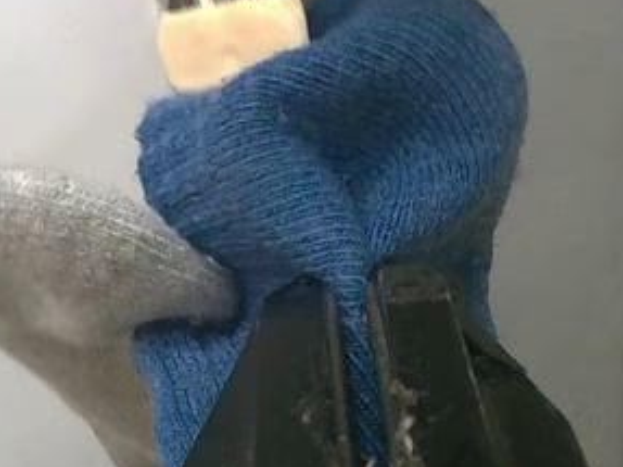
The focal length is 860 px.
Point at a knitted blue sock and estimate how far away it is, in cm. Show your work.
Location: (361, 148)
Edges: (173, 230), (490, 233)
Span in the image = √((490 - 173)² + (233 - 230)²) = 317 px
True span ≈ 4.1 cm
Distance = focal length · true span / span in the image = 860 · 4.1 / 317 = 11.1 cm
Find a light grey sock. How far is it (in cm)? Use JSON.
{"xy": [53, 263], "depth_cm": 9.2}
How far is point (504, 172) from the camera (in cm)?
11.1
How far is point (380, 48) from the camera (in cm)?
10.3
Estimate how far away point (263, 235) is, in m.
0.099
